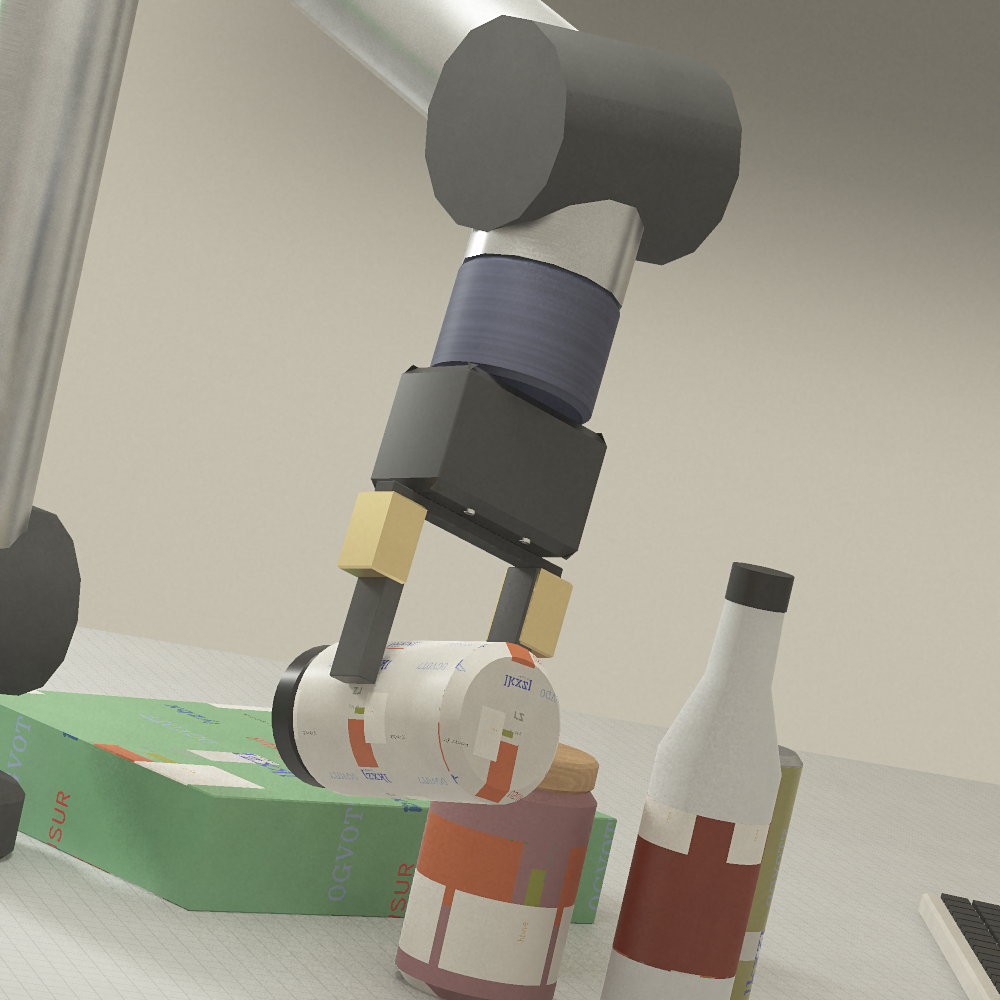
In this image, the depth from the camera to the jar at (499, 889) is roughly 2.04 m.
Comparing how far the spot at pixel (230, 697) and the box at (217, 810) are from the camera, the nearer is the box at (217, 810).
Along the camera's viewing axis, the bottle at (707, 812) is 2.02 m out.
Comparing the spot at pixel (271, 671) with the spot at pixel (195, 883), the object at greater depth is the spot at pixel (271, 671).
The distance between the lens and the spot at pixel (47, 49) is 2.08 m.
